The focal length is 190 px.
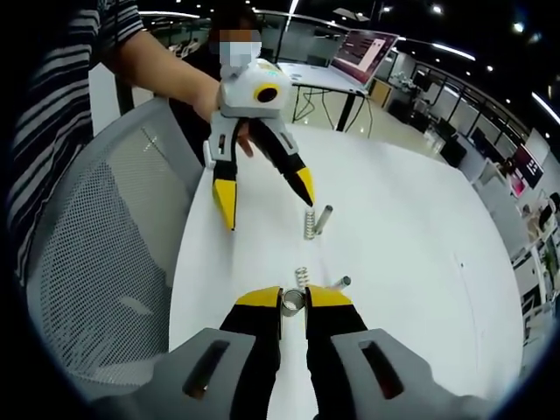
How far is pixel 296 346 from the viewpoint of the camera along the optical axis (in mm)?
176

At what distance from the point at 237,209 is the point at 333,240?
0.162 metres

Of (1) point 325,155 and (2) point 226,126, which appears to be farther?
(1) point 325,155

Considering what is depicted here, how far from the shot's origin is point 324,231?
29.5 centimetres

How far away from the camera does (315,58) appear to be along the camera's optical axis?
3629mm

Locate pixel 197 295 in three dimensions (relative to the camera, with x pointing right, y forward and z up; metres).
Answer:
(-0.113, 0.196, -0.110)

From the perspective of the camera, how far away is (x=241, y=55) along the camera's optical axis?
0.142m

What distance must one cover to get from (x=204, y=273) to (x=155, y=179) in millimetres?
162

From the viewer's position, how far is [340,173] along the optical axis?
40.8cm

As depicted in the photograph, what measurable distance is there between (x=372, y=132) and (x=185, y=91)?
306.1cm

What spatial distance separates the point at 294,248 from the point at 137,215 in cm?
23.1

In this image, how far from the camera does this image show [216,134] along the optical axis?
0.176 m

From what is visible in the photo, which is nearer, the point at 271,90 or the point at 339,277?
the point at 271,90

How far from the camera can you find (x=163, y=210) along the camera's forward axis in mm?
244

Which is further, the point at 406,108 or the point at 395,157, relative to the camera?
the point at 406,108

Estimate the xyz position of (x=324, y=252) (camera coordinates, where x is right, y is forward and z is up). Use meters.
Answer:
(0.056, 0.269, -0.067)

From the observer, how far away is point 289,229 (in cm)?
28.6
